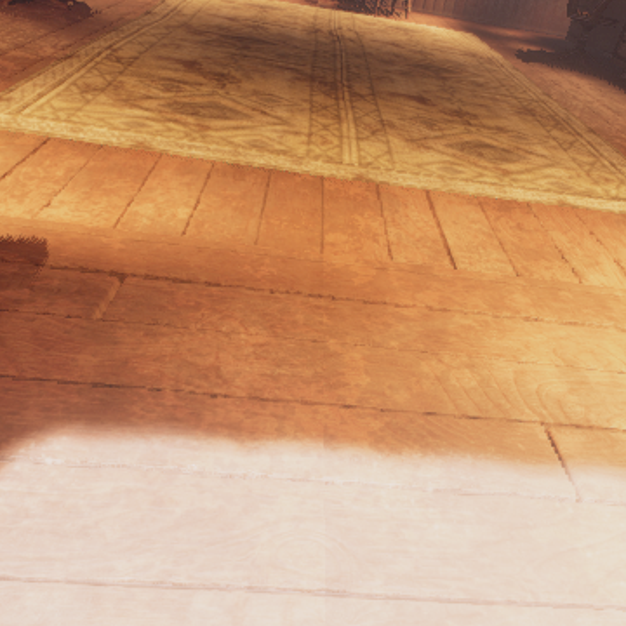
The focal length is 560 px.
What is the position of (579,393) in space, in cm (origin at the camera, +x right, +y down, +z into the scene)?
(75, 23, 150)

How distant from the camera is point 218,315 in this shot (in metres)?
1.62

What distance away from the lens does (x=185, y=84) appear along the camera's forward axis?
3.43m

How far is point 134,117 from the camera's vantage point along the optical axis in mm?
2828

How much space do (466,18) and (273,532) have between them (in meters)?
9.30

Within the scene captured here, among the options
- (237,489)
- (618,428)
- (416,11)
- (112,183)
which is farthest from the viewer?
(416,11)

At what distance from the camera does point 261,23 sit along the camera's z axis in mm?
5506

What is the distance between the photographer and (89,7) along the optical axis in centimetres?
522

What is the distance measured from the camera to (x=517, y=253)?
7.22 feet

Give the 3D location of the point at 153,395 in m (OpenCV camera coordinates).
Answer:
(-0.37, 0.20, 1.32)

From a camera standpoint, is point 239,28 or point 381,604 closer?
point 381,604

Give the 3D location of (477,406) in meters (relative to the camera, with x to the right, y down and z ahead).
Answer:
(0.43, 0.25, 1.41)

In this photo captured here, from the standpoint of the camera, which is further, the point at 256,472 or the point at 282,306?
the point at 282,306

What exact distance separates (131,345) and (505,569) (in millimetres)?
1033

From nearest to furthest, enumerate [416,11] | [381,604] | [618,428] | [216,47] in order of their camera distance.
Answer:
[381,604]
[618,428]
[216,47]
[416,11]

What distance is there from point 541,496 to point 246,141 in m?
2.15

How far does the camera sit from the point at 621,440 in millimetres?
1362

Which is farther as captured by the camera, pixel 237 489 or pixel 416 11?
pixel 416 11

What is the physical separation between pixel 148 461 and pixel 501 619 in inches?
29.6

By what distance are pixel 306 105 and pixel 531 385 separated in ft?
8.04

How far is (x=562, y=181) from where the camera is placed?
9.48ft

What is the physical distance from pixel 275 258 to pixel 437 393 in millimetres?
780

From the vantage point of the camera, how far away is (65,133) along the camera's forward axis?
8.39 ft
